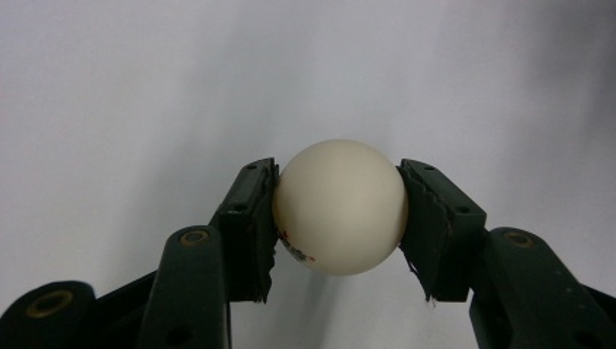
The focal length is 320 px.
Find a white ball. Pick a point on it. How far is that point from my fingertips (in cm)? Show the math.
Where the fingertips would meet: at (334, 195), depth ≈ 11.4 cm
White ball: at (339, 202), depth ≈ 7.0 cm
Ahead = object depth − fingertip depth = 7.0 − 11.4 = -4.4 cm
Right of the fingertips ≈ -0.3 cm
Down from the fingertips ≈ -0.1 cm
Distance = √(ahead² + right² + down²) = √((-4.4)² + (-0.3)² + (-0.1)²) = 4.4 cm
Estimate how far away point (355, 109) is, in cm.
16.4
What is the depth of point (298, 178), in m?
0.07
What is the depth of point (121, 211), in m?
0.16
